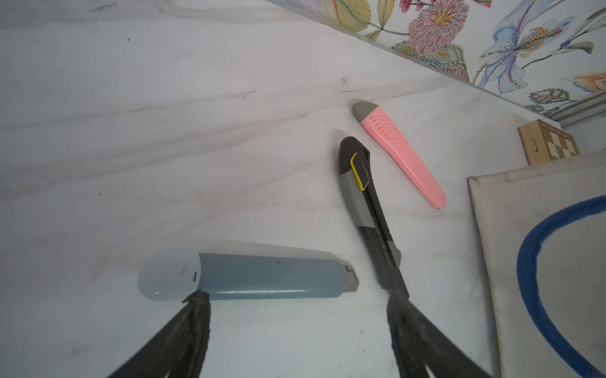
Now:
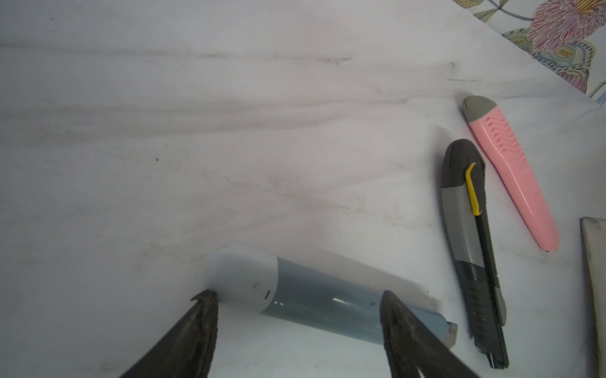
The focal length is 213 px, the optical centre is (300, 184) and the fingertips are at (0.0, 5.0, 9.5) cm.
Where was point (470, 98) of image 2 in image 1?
[357, 104]
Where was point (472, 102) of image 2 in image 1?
[357, 107]
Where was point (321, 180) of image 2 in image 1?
[238, 186]
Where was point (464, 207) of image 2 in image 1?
[353, 186]
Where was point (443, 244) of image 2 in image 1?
[348, 218]
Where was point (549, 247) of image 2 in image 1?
[439, 205]
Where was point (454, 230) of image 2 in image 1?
[351, 205]
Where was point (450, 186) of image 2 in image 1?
[343, 172]
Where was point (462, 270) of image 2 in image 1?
[362, 233]
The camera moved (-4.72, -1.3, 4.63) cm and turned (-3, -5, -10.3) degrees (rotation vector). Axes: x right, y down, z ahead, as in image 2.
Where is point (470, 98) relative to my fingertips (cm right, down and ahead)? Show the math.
Match in image 1: (357, 104)
Lens distortion: small
With the camera's turn undone = (357, 104) rotated by (3, 5, 10.3) degrees = (394, 102)
Parallax in x = 394 − 470 = -76 px
Pixels from centre = 394 − 300 = 94 px
Depth = (focal length × move right − pixels from centre × move ahead) ÷ parallax = (213 × (-4.72) − 94 × 4.63) ÷ (-76) = (-1005.36 − 435.22) ÷ (-76) = -1440.58 ÷ (-76) = 19.0 cm
Right of the camera ≈ 15.3 cm
Down from the camera ≈ -7.2 cm
Offset = (right, down, depth) − fingertips = (15.3, -7.2, 19.0) − (0.0, 5.0, 9.5) = (15.3, -12.2, 9.5) cm
Would the fingertips close on that exact spot? no
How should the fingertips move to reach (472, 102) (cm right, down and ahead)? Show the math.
Match in image 1: (357, 107)
Lens distortion: small
With the camera's turn undone = (357, 107) rotated by (3, 5, 10.3) degrees = (393, 105)
Parallax in x = 393 − 472 = -79 px
Pixels from centre = 393 − 300 = 93 px
Depth = (focal length × move right − pixels from centre × move ahead) ÷ parallax = (213 × (-4.72) − 93 × 4.63) ÷ (-79) = (-1005.36 − 430.59) ÷ (-79) = -1435.95 ÷ (-79) = 18.2 cm
Right of the camera ≈ 14.7 cm
Down from the camera ≈ -6.6 cm
Offset = (right, down, depth) − fingertips = (14.7, -6.6, 18.2) − (0.0, 5.0, 9.5) = (14.7, -11.6, 8.7) cm
Would the fingertips close on that exact spot? no
